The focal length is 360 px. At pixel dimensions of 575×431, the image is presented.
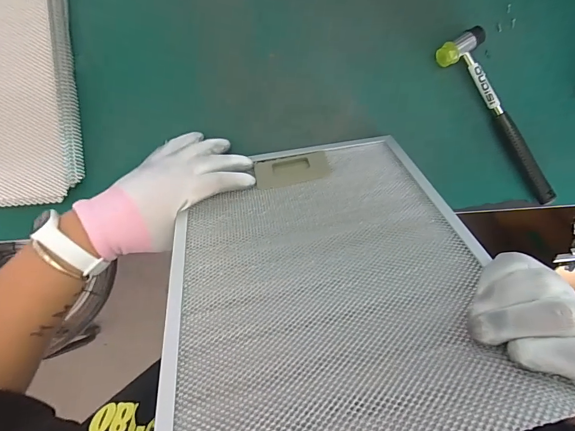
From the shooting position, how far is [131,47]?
1.377 feet

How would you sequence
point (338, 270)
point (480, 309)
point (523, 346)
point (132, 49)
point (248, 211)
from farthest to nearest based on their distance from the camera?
point (132, 49)
point (248, 211)
point (338, 270)
point (480, 309)
point (523, 346)

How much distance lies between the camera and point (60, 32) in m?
0.418

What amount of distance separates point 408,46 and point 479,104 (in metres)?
0.120

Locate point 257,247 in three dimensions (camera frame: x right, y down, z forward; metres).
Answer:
(-0.027, 0.030, 0.333)

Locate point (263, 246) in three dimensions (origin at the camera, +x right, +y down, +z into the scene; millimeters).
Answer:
(-21, 29, 333)

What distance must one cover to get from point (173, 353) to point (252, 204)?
0.552ft

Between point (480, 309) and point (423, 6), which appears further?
point (423, 6)

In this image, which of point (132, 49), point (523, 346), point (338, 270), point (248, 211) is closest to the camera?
point (523, 346)

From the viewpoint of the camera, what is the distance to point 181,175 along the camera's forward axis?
0.377 metres

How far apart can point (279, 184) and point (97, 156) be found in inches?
8.23

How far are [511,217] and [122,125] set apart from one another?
42.59 inches

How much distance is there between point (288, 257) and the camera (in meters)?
0.317

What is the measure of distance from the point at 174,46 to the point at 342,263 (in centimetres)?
32.8

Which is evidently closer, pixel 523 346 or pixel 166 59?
pixel 523 346

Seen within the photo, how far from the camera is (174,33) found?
0.433 m

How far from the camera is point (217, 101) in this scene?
455 mm

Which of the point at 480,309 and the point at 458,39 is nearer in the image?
the point at 480,309

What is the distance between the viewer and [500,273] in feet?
0.740

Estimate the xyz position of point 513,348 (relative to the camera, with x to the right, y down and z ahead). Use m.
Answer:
(0.134, 0.079, 0.197)

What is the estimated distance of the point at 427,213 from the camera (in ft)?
1.049

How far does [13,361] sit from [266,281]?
220 millimetres

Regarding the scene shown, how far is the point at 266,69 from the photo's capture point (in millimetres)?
451
